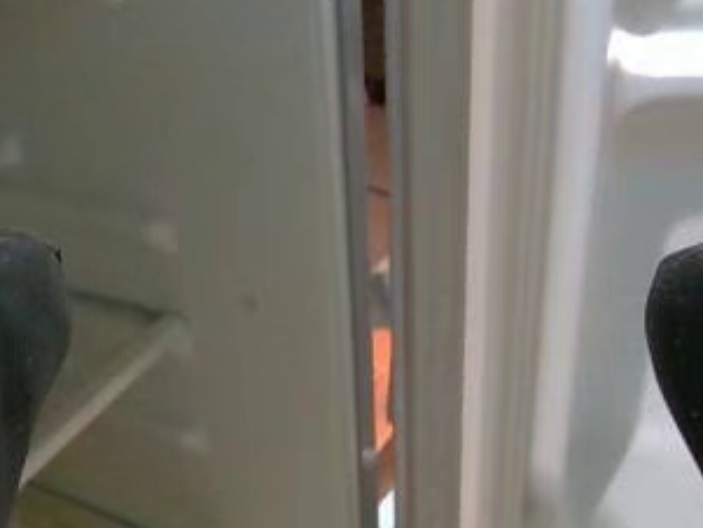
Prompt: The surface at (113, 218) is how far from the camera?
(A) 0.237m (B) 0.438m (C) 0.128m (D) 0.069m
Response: B

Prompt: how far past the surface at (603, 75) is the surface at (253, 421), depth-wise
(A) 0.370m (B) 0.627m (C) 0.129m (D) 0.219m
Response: D

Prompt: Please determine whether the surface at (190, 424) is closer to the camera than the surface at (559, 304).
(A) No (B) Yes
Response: A

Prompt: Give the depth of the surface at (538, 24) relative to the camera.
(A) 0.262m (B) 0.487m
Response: A

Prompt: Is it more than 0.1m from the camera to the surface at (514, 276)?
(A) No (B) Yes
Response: B

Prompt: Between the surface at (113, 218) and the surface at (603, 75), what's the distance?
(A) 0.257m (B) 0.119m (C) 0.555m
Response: A

